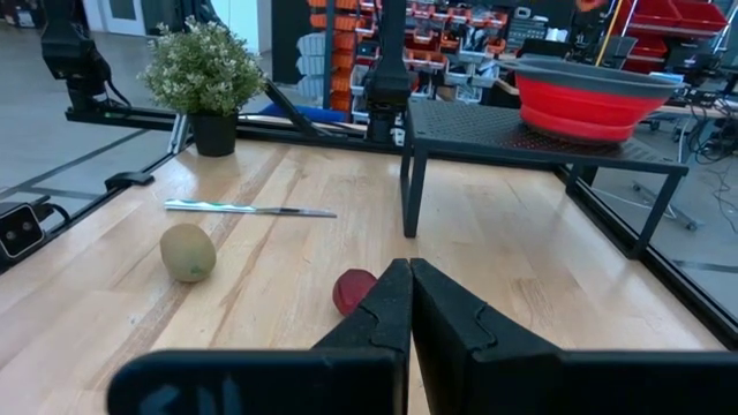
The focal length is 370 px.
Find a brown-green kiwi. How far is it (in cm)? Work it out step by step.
Location: (186, 243)
Opposite edges: (174, 226), (201, 279)
Size in the image = sqrt((201 - 174)^2 + (279 - 226)^2) = 59 px
Actual size ≈ 6.2 cm
Distance = focal length * actual size / size in the image = 370 * 6.2 / 59 = 38.9 cm
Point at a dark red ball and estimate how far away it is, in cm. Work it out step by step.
Location: (354, 283)
Opposite edges: (336, 305), (365, 270)
Size in the image = sqrt((365 - 336)^2 + (305 - 270)^2) = 45 px
Actual size ≈ 4.1 cm
Distance = focal length * actual size / size in the image = 370 * 4.1 / 45 = 33.7 cm
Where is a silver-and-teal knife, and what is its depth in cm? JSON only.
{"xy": [175, 203], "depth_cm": 50.0}
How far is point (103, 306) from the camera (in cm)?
33.8
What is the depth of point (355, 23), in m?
2.370
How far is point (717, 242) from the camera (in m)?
2.336
